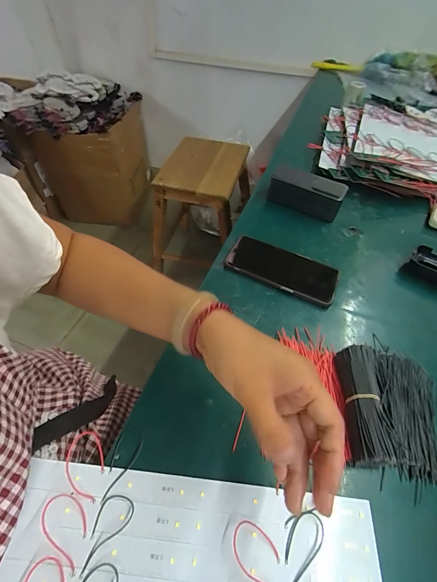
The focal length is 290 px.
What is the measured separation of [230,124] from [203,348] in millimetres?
1232

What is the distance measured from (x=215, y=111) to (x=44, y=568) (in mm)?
1390

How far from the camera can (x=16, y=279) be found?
0.846 feet

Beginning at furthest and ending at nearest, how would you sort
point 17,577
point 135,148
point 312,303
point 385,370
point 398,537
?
1. point 135,148
2. point 312,303
3. point 385,370
4. point 398,537
5. point 17,577

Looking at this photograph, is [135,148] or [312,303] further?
[135,148]

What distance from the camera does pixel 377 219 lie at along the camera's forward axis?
53.2 centimetres

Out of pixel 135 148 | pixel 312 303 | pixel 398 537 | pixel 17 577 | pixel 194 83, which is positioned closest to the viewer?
pixel 17 577

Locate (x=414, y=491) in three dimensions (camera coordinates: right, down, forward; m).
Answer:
(0.187, 0.192, 0.274)

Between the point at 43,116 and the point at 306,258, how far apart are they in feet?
3.680

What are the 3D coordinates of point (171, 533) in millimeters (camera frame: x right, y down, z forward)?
(-40, 207, 245)

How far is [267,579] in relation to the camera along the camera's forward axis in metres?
0.230

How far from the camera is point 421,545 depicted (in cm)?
25.1

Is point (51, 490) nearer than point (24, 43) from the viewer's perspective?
Yes

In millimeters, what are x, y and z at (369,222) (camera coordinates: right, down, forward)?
(276, -124, 524)

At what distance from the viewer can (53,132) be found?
1110 mm

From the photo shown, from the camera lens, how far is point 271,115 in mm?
1091

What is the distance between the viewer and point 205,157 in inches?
42.58

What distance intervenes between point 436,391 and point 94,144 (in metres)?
1.392

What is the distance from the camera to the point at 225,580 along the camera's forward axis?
22.9cm

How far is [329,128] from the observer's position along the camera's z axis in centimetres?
66.4

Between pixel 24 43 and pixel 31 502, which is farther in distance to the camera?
pixel 24 43

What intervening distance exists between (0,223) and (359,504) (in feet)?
1.281

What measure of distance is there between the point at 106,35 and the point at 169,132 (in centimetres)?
42.8
